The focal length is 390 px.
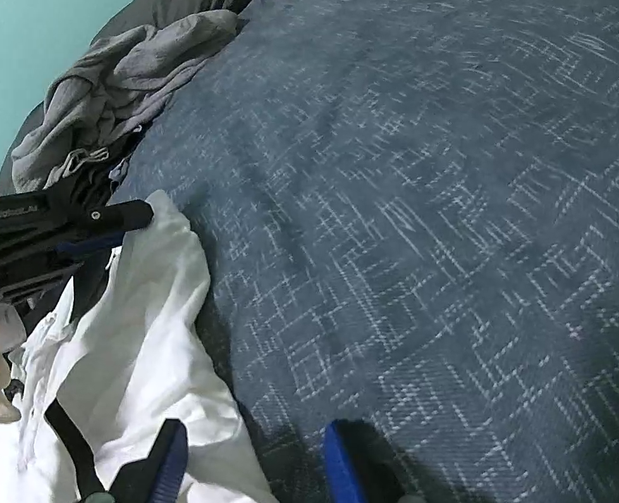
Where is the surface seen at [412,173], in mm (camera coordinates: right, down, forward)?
(44, -34, 160)

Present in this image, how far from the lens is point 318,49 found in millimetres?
306

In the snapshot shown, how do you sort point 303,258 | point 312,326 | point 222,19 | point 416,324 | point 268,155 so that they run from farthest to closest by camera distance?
point 222,19 → point 268,155 → point 303,258 → point 312,326 → point 416,324

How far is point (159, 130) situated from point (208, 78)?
0.10 meters

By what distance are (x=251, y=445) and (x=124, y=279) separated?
0.15 meters

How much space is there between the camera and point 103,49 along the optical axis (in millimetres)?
536

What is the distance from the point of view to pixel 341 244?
0.16 metres

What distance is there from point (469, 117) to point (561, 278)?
88mm

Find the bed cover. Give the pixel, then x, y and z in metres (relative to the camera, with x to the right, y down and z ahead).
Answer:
(476, 200), at (0.061, -0.021, 0.134)

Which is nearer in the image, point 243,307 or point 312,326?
point 312,326

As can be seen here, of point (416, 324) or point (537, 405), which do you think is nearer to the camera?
point (537, 405)

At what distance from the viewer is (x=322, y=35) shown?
1.064 feet

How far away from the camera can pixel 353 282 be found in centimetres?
14.8

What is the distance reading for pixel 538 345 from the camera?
3.69 inches

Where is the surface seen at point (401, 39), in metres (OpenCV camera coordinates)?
(0.065, -0.145, 0.231)

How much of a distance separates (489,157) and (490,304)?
62mm

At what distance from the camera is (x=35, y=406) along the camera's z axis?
24.5 centimetres

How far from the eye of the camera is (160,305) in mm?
197
